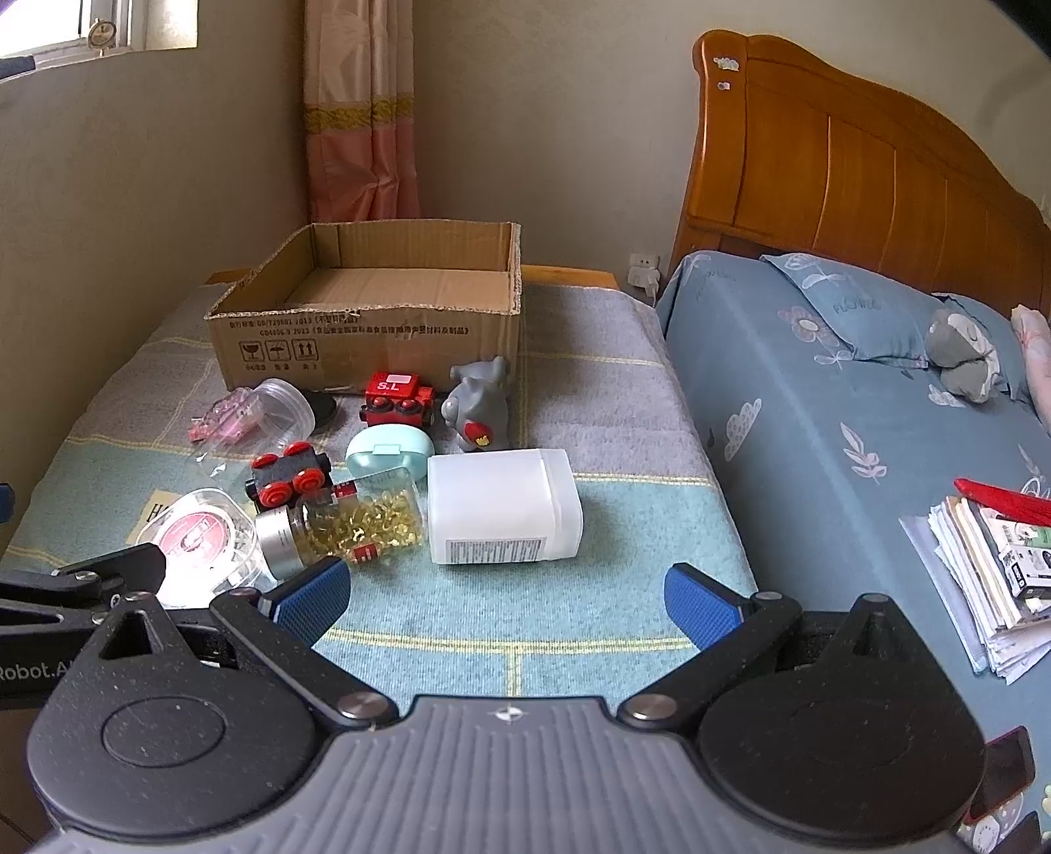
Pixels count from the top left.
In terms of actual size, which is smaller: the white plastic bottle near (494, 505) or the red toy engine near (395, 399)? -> red toy engine
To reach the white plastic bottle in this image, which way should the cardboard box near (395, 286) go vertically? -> down
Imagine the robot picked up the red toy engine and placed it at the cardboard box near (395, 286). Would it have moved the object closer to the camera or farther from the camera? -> farther
